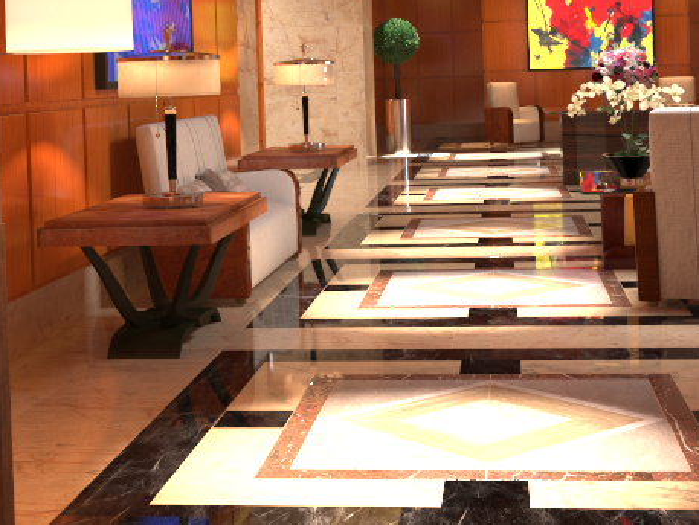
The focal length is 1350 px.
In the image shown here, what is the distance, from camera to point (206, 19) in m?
9.36

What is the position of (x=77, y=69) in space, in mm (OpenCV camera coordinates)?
(-1324, -934, 6489)

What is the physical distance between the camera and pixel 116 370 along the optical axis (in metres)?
5.55

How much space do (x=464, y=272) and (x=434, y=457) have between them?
3.77 meters

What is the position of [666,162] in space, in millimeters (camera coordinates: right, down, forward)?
(1479, -468, 6333)

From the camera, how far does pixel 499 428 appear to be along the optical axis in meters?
4.51

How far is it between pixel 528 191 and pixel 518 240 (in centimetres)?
370

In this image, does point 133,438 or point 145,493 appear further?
point 133,438

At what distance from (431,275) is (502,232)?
2.04 meters

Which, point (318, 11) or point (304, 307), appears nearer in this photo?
point (304, 307)

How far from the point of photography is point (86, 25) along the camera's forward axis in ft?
10.0

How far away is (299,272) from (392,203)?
4134 mm

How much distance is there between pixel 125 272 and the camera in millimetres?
7520

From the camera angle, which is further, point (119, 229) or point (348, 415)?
point (119, 229)

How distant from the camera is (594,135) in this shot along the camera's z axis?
522 inches

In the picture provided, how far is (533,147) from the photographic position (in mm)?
20087

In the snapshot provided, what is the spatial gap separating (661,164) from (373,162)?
11521 millimetres

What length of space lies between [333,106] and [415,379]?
12.2 metres

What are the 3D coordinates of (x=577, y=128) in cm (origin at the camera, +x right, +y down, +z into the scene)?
(226, -132, 1339)

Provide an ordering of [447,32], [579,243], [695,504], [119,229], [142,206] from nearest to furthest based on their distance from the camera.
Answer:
[695,504], [119,229], [142,206], [579,243], [447,32]

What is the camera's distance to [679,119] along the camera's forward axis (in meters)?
6.25

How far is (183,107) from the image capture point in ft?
28.5

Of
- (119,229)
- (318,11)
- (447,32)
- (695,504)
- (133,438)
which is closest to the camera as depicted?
(695,504)
